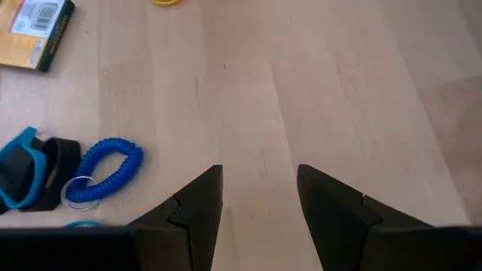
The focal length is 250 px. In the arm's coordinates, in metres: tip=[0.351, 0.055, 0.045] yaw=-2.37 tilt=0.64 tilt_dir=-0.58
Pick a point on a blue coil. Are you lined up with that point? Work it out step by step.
Blue coil: pixel (80, 193)
Where the gripper would land if it went straight down: (269, 184)
Offset right in the image ≈ -0.134 m
Offset up in the image ≈ -0.005 m
Image right, in the arm's axes = (cos(yaw), sin(yaw)) = (cos(-2.37), sin(-2.37)) = (-0.717, -0.697)
Image up, in the arm's axes = (-sin(yaw), cos(yaw)) = (0.697, -0.717)
Move = offset right · image right + offset up · image up = -0.134 · (-0.717, -0.697) + (-0.005) · (0.697, -0.717) = (0.093, 0.097) m
Goal = tip + move = (0.351, 0.055) + (0.093, 0.097) = (0.444, 0.152) m
Distance to move = √(0.093² + 0.097²) = 0.134 m
Lined up (within 0.02 m)? 0.134 ≥ 0.02, so no
